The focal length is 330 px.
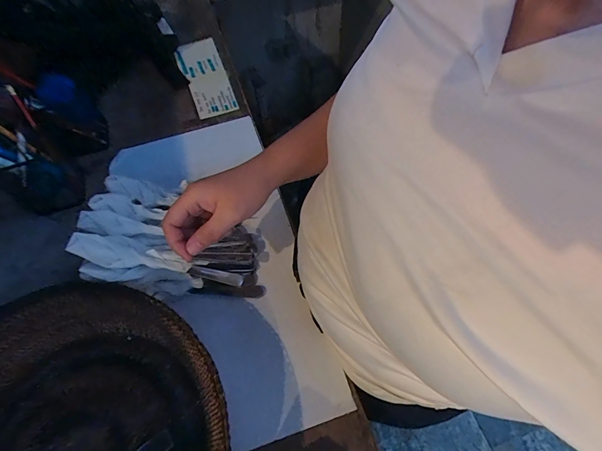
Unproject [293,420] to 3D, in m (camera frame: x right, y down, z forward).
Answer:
(-0.008, 0.200, 0.343)

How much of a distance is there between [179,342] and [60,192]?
0.955ft

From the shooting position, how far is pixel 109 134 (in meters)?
0.52

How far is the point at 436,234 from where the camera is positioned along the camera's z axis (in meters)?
0.16

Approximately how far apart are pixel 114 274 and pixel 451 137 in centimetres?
35.5

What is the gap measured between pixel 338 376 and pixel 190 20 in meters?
0.71

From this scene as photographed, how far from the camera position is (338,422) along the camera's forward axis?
0.34 m

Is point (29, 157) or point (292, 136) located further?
point (29, 157)

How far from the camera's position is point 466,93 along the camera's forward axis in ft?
0.49

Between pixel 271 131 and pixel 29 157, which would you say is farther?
pixel 271 131

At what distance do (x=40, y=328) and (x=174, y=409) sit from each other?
17.2cm

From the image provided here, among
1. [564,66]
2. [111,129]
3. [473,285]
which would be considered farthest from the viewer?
[111,129]

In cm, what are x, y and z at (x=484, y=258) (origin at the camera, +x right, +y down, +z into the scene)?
(7.9, 1.4, 14.4)

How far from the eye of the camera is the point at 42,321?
0.36 m

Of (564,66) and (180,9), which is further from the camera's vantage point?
(180,9)

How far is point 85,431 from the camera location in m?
0.33

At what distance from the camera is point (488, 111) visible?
0.461ft

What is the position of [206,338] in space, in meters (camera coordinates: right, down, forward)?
(-0.110, 0.132, 0.390)

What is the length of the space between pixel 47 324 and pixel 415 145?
0.41 metres

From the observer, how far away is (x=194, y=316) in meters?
0.40

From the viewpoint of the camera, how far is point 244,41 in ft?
3.12

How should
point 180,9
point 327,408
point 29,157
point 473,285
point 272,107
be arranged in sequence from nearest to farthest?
point 473,285
point 327,408
point 29,157
point 180,9
point 272,107

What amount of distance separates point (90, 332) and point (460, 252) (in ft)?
1.31
